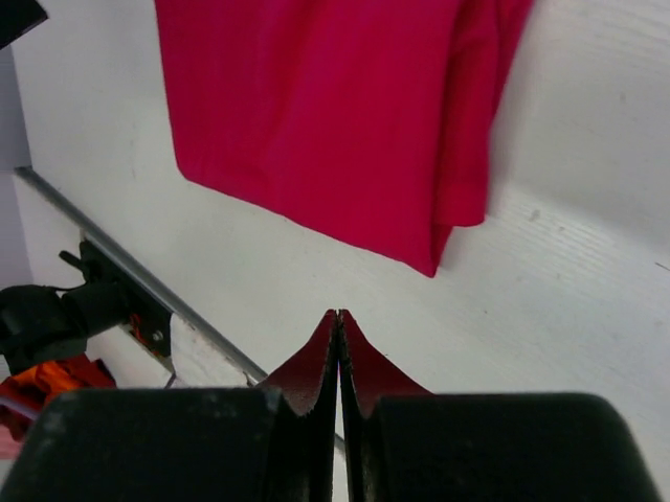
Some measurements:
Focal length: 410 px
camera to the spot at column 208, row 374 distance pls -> About 0.469 m.
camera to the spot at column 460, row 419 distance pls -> About 0.032 m.
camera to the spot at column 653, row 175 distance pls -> About 0.183 m.
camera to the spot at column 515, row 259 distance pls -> About 0.231 m.
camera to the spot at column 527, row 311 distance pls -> About 0.238 m.
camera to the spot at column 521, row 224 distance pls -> About 0.223 m.
